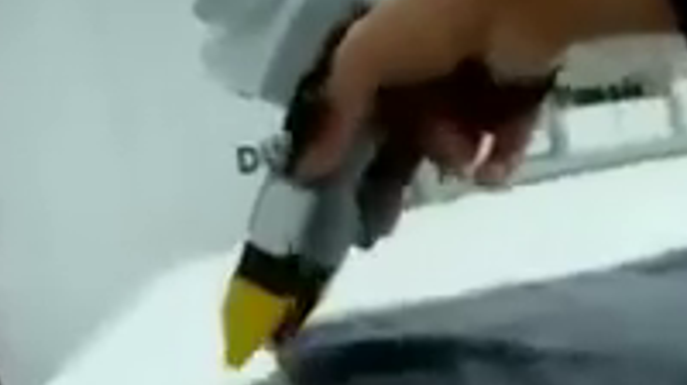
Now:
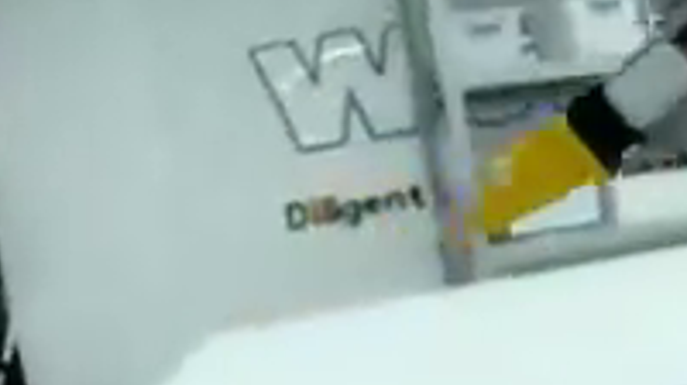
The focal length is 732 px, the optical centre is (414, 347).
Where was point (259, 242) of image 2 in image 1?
[208, 186]
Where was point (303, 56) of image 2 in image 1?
hidden
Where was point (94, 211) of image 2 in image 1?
[44, 164]
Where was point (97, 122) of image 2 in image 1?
[45, 74]
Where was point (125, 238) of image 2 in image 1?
[76, 189]
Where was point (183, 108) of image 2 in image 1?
[130, 56]
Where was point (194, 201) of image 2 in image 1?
[143, 148]
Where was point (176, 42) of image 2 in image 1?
out of view
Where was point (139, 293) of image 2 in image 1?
[92, 243]
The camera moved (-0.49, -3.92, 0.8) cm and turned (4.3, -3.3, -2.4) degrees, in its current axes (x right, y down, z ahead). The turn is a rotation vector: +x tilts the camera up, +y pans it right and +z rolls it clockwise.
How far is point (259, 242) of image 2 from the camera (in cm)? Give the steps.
Match in image 1: (208, 186)
Lens distortion: too large to triangulate
Depth ≈ 272.0 cm
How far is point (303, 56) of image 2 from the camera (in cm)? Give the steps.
Match in image 1: hidden, so can't triangulate
Depth ≈ 265.7 cm
